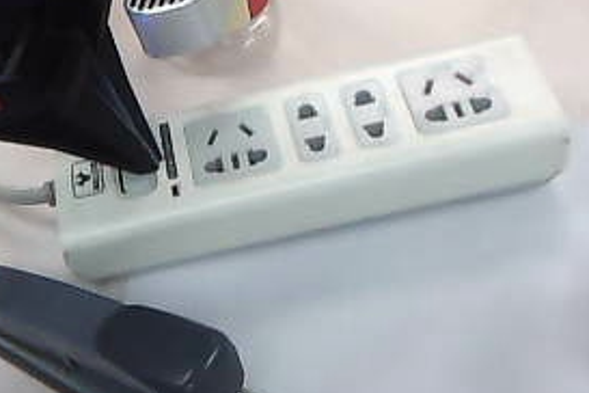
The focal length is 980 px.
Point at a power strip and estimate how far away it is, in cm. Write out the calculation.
Location: (462, 122)
Edges: (59, 211), (558, 101)
Apparent span = sqrt((558 - 59)^2 + (211 - 101)^2) = 511 px
Physical span: about 19.4 cm
Distance = focal length * physical span / apparent span = 980 * 19.4 / 511 = 37.2 cm
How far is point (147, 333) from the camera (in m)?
0.320
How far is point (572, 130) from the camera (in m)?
0.401
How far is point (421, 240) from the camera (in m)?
0.382
